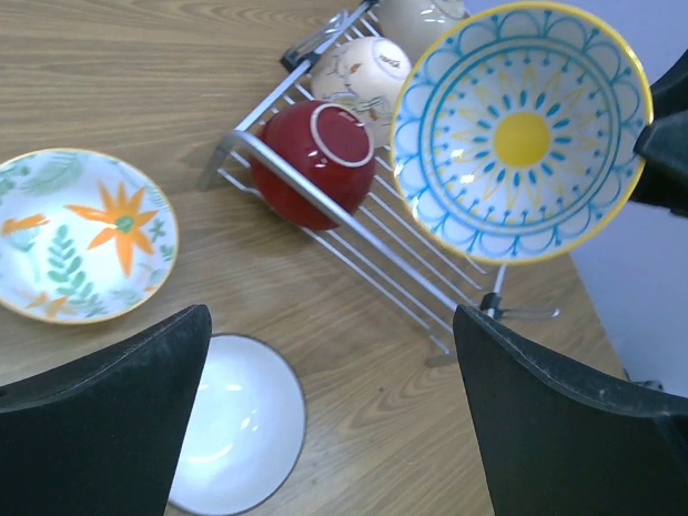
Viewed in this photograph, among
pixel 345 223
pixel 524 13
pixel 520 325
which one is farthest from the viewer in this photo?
pixel 520 325

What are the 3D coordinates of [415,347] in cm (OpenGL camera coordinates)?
(7.7, -9.7, -46.5)

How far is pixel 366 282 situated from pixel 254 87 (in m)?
0.241

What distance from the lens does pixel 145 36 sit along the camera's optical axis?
418mm

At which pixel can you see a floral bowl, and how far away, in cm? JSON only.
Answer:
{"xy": [80, 235], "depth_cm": 31.8}

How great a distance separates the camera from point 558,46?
7.92 inches

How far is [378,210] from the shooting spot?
1.656 feet

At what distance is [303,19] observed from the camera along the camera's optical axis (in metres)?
0.544

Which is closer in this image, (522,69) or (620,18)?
(522,69)

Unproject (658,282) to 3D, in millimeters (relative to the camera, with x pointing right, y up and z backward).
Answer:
(478, -37, -648)

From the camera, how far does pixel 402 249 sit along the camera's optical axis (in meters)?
0.504

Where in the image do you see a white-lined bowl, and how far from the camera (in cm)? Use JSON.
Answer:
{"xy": [229, 436], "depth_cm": 31.9}

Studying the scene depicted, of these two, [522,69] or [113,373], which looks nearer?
[113,373]

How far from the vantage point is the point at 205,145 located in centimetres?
41.2

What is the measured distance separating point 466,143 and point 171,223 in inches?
8.17

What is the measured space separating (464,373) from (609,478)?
0.255 feet

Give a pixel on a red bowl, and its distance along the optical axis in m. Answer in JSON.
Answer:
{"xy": [319, 163], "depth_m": 0.341}

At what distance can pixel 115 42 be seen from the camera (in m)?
0.399

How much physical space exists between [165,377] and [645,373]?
813mm

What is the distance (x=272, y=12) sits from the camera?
520mm
